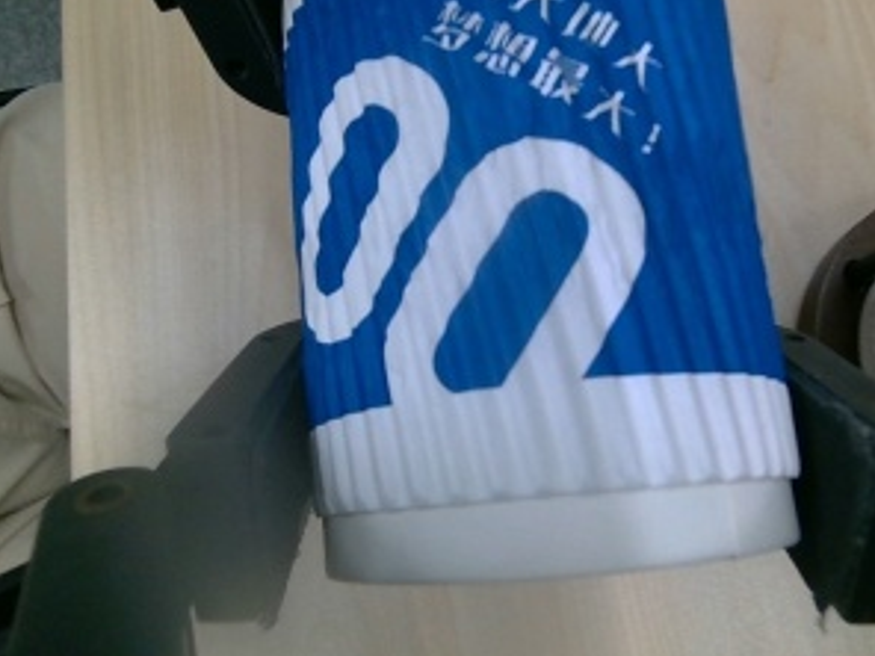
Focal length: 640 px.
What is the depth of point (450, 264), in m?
0.07
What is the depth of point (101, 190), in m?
0.22
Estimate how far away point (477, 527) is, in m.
0.07
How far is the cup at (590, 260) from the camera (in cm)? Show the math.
Real span ≈ 5.0 cm
Edges: (303, 280), (757, 250)
Apparent span = √((757 − 303)² + (280 − 250)²) = 455 px
Depth = focal length × real span ÷ apparent span = 640 × 5.0 ÷ 455 = 7.0 cm
